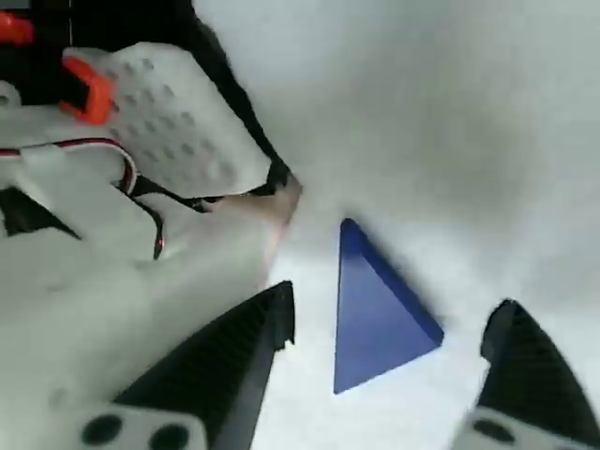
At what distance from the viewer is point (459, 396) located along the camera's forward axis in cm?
13.9

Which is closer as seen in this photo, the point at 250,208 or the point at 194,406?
the point at 194,406

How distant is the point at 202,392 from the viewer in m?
0.084

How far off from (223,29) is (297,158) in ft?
0.156

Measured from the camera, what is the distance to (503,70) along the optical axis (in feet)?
0.341

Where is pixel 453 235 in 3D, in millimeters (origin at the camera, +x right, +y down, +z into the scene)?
(42, 3, 123)

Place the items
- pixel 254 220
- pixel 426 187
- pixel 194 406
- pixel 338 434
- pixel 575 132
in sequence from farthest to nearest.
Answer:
pixel 338 434 → pixel 254 220 → pixel 426 187 → pixel 575 132 → pixel 194 406

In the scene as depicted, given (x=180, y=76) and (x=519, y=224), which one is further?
(x=180, y=76)

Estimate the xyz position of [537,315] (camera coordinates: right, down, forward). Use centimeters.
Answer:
(6.4, 2.5, 11.9)

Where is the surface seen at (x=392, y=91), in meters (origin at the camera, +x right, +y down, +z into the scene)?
(0.023, -0.037, 0.118)

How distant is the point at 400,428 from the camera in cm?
15.5

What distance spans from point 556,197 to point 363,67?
0.202 feet

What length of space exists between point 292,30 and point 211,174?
0.054m

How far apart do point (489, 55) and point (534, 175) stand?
32mm

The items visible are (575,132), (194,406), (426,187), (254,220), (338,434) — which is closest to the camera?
(194,406)

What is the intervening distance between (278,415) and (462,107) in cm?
14.5

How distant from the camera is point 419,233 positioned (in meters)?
0.127

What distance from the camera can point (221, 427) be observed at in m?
0.076

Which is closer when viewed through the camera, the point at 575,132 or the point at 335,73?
the point at 575,132

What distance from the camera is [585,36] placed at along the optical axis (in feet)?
0.309

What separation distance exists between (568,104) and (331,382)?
12.2 centimetres

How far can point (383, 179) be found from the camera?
12.7 centimetres

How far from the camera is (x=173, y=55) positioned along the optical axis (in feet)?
0.450
